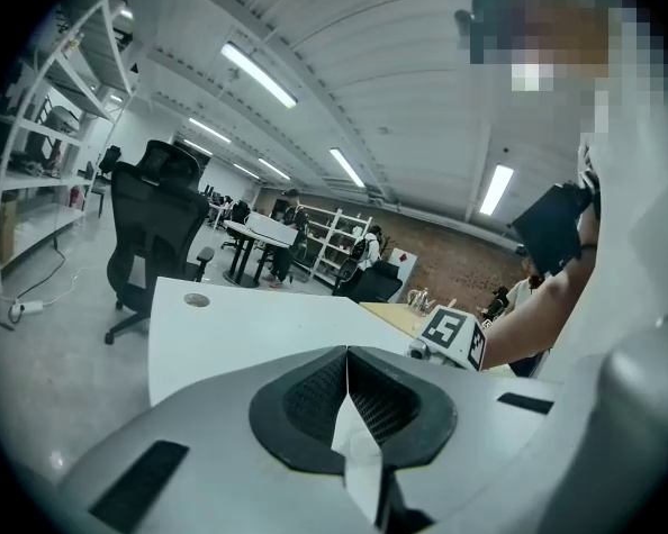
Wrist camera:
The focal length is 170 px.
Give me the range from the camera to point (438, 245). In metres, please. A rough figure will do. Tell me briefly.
The camera sees point (438, 245) at a depth of 3.40 m.
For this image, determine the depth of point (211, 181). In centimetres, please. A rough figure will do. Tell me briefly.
Along the camera's viewing axis, point (211, 181) is 459 cm out.
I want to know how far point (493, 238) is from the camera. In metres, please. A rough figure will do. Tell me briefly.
The camera is separated from point (493, 238) by 2.64 m.
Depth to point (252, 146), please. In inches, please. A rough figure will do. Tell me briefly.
Point (252, 146) lies at roughly 157 in from the camera.
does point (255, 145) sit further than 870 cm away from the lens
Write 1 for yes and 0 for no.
0
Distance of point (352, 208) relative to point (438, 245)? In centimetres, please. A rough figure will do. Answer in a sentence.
The segment joining point (438, 245) and point (352, 208) has a length of 247 cm.
